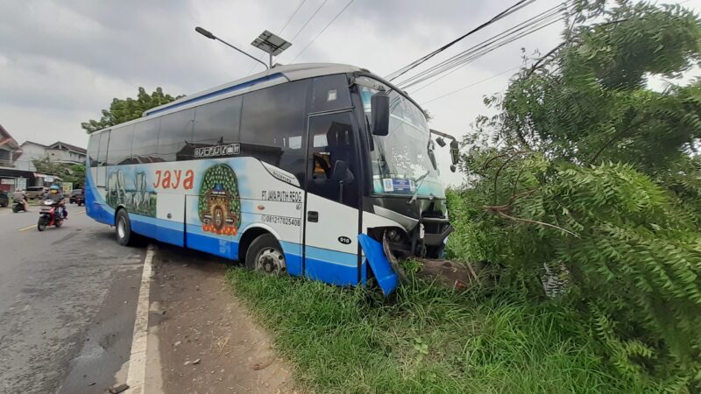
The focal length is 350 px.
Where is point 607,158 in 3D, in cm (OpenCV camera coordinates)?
(226, -33, 304)

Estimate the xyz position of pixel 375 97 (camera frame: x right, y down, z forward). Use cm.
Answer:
(25, -100, 349)

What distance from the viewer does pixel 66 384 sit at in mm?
2953

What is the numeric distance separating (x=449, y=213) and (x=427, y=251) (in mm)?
2001

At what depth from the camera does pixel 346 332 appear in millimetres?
3305

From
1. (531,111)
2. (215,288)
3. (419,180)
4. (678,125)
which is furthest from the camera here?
(215,288)

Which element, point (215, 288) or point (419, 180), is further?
point (215, 288)

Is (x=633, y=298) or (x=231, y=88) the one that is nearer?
(x=633, y=298)

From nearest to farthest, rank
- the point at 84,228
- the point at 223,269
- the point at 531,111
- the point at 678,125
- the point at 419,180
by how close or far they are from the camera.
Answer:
1. the point at 678,125
2. the point at 531,111
3. the point at 419,180
4. the point at 223,269
5. the point at 84,228

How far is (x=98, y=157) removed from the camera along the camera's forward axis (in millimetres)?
9828

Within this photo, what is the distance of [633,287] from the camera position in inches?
87.4

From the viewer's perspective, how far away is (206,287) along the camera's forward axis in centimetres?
553

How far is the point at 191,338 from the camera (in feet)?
12.6

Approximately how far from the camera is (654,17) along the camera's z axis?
2.82m

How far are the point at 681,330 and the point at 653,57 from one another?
2.23 meters

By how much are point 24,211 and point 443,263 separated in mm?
24181

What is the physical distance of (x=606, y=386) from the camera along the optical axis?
2381 millimetres

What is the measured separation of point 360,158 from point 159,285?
13.7 feet

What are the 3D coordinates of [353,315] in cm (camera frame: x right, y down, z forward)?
(3, 121, 353)

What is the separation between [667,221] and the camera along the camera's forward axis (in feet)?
7.62

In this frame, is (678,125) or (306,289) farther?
(306,289)

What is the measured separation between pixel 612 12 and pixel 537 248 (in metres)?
2.22

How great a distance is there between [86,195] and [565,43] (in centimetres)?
1264
